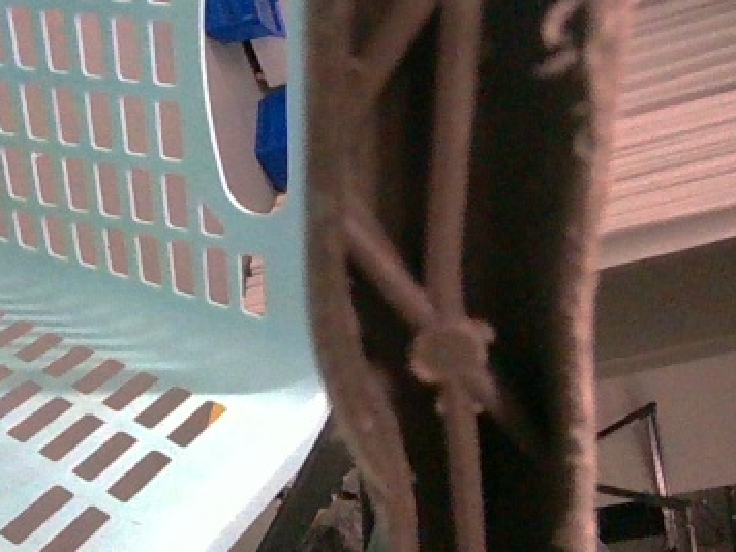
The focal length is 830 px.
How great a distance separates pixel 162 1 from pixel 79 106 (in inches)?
2.18

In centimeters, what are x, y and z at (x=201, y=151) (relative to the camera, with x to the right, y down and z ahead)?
(-5.7, -4.2, 27.9)

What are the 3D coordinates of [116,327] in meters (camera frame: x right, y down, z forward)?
(-0.096, 0.020, 0.314)

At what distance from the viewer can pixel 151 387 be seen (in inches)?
11.37

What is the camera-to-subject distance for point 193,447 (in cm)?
26.6

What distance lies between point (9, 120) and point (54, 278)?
0.217ft

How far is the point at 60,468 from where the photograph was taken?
261 millimetres

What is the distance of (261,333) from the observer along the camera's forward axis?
0.299 metres

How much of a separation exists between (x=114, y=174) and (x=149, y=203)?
0.064 feet

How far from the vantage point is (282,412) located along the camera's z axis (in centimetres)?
27.7

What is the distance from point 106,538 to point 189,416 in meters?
0.051

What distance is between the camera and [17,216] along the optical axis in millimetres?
336

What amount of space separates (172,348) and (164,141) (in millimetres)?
76

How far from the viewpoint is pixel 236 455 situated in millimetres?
262

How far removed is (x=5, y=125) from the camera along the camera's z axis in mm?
327

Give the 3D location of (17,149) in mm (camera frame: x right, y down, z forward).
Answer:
(-139, -50, 321)

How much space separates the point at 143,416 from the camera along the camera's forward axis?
278 mm
